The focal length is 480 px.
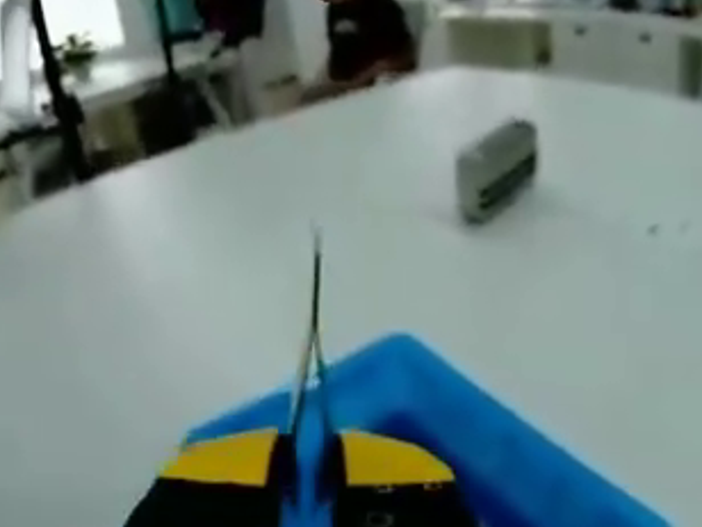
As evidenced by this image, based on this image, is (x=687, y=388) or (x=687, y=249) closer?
(x=687, y=388)

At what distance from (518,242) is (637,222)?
0.13 metres

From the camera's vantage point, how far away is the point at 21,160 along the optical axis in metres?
1.69

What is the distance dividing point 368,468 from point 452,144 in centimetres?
59.6

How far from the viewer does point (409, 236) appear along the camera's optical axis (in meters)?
0.44

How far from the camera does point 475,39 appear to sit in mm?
2878

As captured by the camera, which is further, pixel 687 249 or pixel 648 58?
pixel 648 58

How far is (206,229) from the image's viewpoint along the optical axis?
0.49 metres

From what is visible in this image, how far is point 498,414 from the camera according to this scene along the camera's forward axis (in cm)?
19.5

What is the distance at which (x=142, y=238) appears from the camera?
49.1 cm

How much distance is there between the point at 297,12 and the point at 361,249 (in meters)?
3.89

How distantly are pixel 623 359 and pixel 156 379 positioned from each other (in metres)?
0.30

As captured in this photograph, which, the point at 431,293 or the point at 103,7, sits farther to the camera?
the point at 103,7

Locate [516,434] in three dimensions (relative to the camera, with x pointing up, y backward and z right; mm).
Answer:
(-73, -188, 70)

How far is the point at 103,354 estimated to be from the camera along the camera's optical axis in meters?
0.33

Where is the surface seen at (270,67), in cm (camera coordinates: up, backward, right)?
(181.2, -417.7, -73.8)

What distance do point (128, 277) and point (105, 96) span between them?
1.66m

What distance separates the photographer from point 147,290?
399 mm

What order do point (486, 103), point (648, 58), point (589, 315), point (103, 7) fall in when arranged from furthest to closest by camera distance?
point (103, 7), point (648, 58), point (486, 103), point (589, 315)

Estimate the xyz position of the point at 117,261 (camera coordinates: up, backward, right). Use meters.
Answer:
(-0.003, -0.448, -0.234)

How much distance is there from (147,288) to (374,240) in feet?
0.69

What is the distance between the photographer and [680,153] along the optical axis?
20.56 inches

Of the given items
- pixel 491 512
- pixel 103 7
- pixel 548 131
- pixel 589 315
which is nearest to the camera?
pixel 491 512
